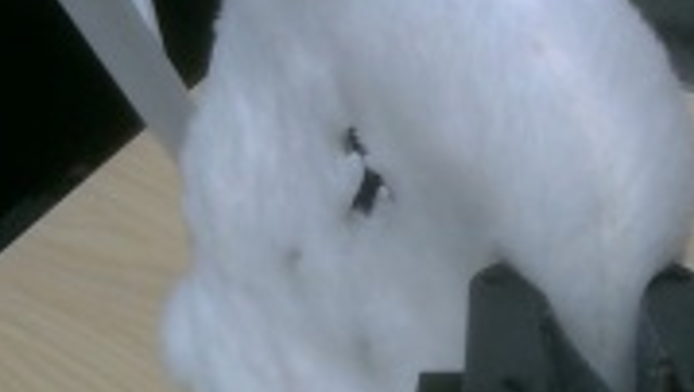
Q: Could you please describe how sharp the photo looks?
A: Blurry and low-resolution.
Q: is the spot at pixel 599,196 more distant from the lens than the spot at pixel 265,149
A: No.
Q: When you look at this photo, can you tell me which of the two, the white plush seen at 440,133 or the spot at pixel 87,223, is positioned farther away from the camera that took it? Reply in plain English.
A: The spot at pixel 87,223, by depth.
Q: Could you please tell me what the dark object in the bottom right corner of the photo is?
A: It appears to be the dark grey jaws of the robot's gripper.
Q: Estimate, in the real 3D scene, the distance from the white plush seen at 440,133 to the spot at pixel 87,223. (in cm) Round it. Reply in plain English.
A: Somewhere around 45 cm.
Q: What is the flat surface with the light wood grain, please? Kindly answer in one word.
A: Table
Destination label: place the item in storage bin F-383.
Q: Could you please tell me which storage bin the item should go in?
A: The item should go in storage bin F-383.
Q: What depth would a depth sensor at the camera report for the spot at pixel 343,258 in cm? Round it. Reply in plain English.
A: 14 cm or so.
